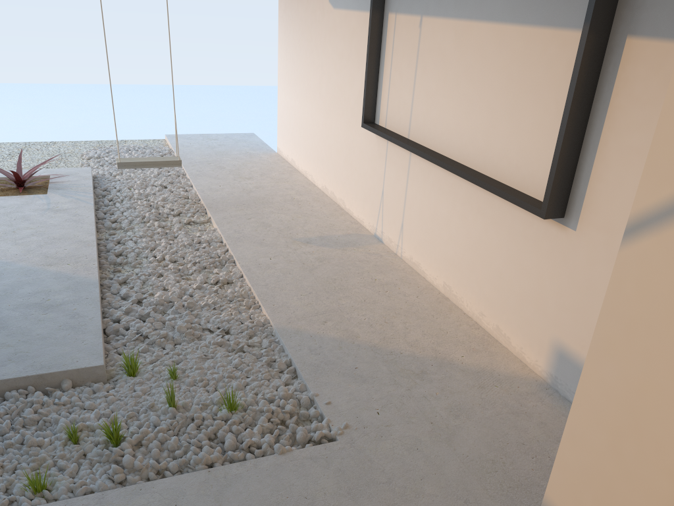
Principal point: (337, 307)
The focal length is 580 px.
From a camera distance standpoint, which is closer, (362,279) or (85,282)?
(85,282)

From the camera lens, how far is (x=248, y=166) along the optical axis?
584 centimetres

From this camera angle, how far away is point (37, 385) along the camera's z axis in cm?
247

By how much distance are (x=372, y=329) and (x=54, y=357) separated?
1.53 m

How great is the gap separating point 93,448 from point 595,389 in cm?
178

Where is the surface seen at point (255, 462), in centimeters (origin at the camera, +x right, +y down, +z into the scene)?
(-30, 57, 214)

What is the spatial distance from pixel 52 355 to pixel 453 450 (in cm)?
177

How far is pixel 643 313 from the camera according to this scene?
118cm

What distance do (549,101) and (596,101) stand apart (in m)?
0.24

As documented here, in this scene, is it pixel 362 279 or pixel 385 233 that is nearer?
pixel 362 279

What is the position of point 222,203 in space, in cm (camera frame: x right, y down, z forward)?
(-94, -85, 475)

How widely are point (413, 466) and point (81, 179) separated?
4.05 meters

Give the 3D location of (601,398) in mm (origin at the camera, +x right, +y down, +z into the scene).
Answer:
(600, 206, 1316)

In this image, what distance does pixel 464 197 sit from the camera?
316cm

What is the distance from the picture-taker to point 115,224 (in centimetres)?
424

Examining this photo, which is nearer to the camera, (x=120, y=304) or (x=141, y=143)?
(x=120, y=304)

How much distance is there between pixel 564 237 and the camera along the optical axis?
2.50m

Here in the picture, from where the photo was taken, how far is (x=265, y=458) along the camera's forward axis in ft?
7.09

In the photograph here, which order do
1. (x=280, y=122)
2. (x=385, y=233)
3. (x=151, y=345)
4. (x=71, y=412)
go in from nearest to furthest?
1. (x=71, y=412)
2. (x=151, y=345)
3. (x=385, y=233)
4. (x=280, y=122)

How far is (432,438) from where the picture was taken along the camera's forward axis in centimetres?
232

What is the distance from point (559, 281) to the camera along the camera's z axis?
2556mm

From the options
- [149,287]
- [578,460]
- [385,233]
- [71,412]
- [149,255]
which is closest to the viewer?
[578,460]

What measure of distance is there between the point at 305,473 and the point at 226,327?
1.15 meters
